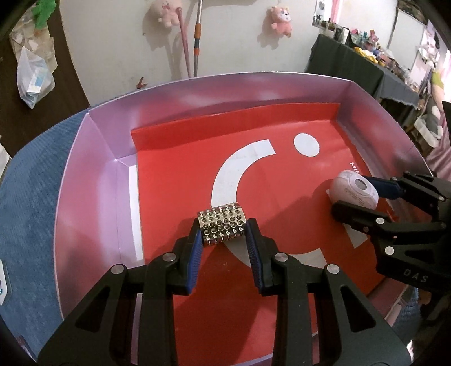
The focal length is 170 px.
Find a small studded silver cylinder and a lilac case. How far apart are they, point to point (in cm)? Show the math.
Small studded silver cylinder: at (221, 224), depth: about 10.9 cm
Lilac case: at (351, 190), depth: about 12.0 cm
Gap across the image: about 11.3 cm
Depth gap = 12.0 - 10.9 = 1.1 cm
Straight-line distance = sqrt(gap across the image^2 + depth gap^2) = sqrt(11.3^2 + 1.1^2) = 11.4 cm
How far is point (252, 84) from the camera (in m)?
0.14
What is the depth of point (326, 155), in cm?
17.1
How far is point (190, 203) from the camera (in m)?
0.14
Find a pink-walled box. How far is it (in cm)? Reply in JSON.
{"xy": [93, 168], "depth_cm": 11.3}
